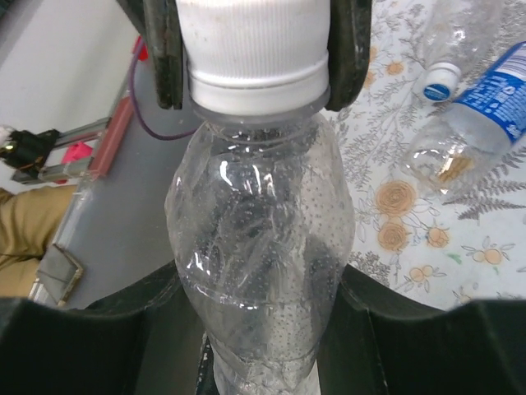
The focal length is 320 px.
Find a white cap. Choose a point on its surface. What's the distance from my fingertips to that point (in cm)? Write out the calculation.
Where the fingertips would meet: at (260, 242), depth ~ 14.9 cm
White cap: at (258, 53), depth ~ 6.1 cm
Forward = object depth - fingertip depth = 6.1 - 14.9 = -8.8 cm
Right of the fingertips ~ 0.0 cm
Down from the fingertips ~ -4.7 cm
Total distance = sqrt(forward**2 + right**2 + down**2) = sqrt((-8.8)**2 + 0.0**2 + (-4.7)**2) = 10.0 cm
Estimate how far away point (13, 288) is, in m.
0.76
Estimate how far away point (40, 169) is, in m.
0.88
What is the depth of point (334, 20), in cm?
6.9
